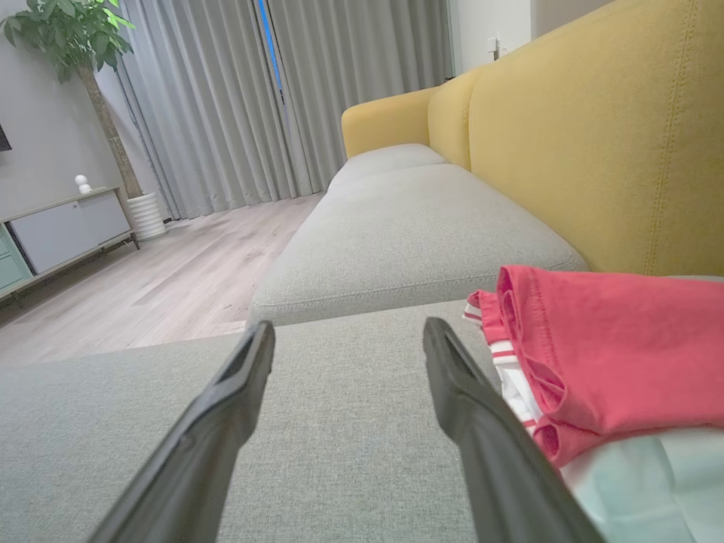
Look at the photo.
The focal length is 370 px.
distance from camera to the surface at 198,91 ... 346 cm.
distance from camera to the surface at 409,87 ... 338 cm.
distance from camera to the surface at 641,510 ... 15 cm.
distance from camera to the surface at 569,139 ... 65 cm.
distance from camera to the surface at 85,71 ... 279 cm.
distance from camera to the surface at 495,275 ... 55 cm.
